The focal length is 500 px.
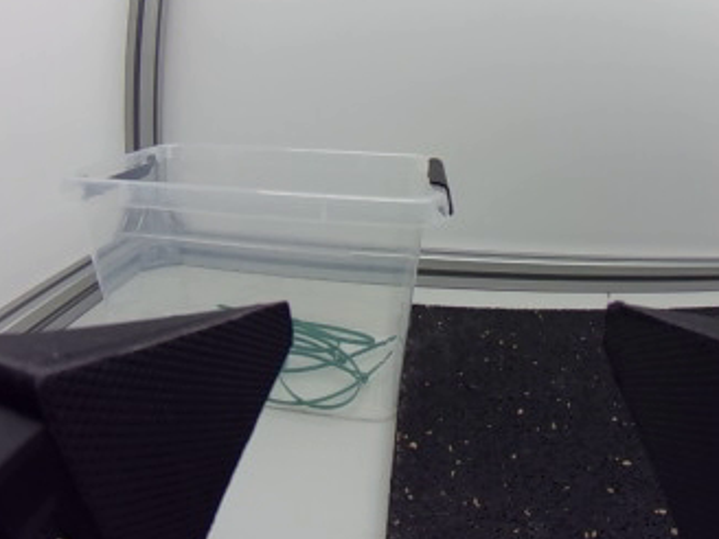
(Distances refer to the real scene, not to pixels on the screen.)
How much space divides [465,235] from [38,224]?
51.9cm

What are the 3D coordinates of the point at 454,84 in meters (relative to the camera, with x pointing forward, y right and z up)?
(0.567, 0.113, 0.225)

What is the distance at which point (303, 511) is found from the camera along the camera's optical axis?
0.914 ft

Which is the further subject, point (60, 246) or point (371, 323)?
point (60, 246)

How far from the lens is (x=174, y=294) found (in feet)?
1.135

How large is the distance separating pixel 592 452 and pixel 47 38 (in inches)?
24.26

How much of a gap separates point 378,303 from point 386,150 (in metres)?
0.333

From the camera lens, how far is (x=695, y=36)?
490 millimetres

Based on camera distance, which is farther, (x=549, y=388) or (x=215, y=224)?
(x=549, y=388)

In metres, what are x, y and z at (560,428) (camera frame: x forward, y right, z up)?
(0.329, 0.139, -0.121)

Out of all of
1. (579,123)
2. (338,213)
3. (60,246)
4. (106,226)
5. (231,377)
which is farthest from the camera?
(579,123)

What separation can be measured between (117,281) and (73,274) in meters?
0.202

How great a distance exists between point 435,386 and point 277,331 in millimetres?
305

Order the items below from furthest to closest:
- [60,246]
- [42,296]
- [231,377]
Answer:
1. [60,246]
2. [42,296]
3. [231,377]

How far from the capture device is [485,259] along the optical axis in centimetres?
60.4

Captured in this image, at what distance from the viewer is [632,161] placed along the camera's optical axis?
0.567 meters

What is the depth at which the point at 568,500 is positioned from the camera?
0.859 feet

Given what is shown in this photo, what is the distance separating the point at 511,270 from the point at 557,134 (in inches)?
7.17

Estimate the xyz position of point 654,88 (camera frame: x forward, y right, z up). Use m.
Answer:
(0.528, 0.378, 0.226)

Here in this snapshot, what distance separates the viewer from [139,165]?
0.429 meters

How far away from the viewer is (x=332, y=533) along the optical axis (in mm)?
262

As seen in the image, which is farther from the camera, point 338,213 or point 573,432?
point 573,432

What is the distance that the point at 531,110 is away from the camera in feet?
1.852
